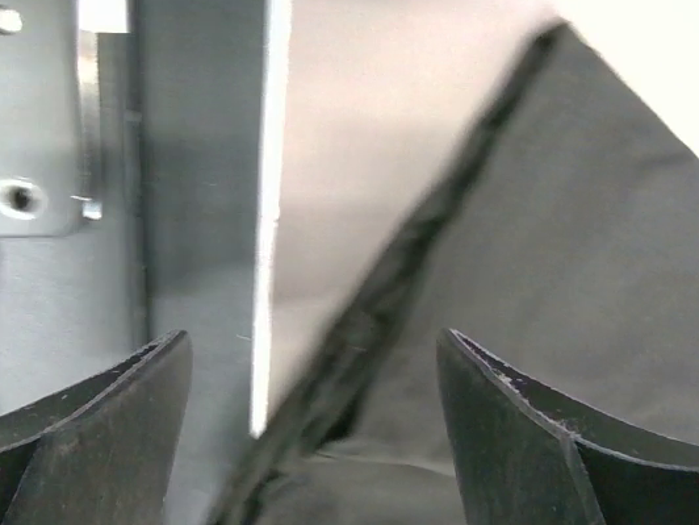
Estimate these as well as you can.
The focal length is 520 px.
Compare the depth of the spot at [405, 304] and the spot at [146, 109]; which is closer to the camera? spot at [146, 109]
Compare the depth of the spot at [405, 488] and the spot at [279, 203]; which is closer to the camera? spot at [279, 203]
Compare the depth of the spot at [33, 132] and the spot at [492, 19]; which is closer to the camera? spot at [33, 132]
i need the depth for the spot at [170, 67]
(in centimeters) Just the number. 14.5
